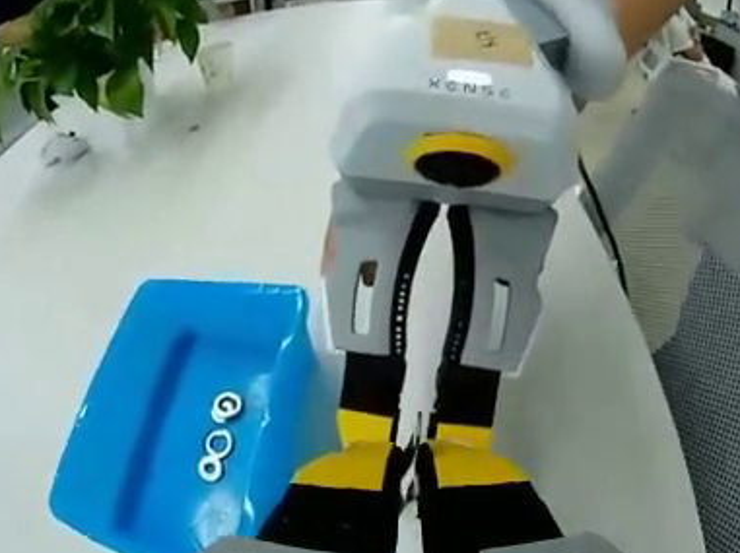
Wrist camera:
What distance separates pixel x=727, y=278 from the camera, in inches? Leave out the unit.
9.0

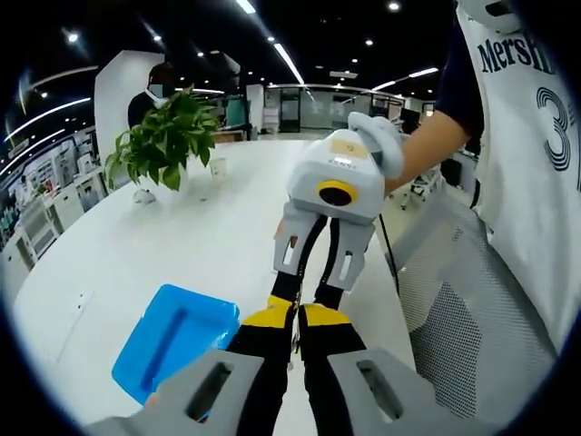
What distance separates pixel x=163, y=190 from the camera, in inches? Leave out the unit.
25.5

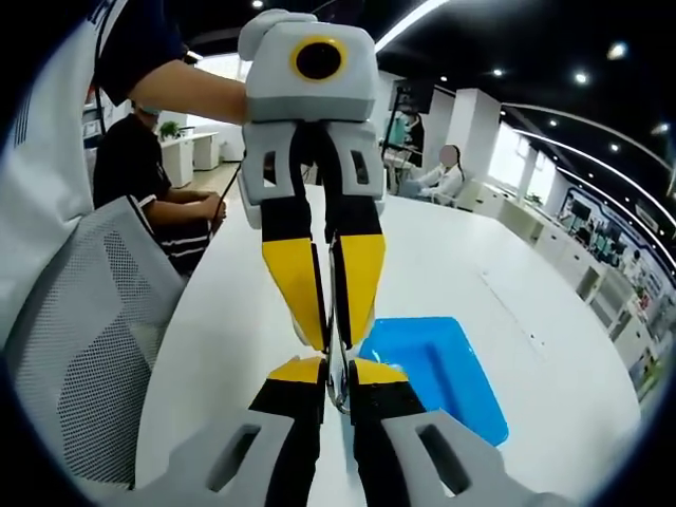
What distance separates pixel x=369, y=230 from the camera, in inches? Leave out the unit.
4.0

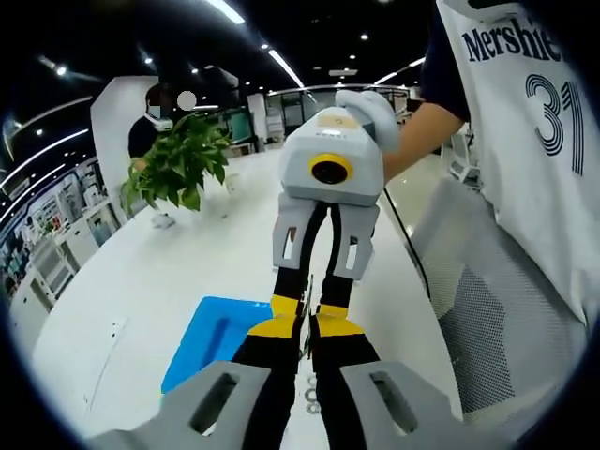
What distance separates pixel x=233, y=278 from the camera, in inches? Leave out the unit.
14.3

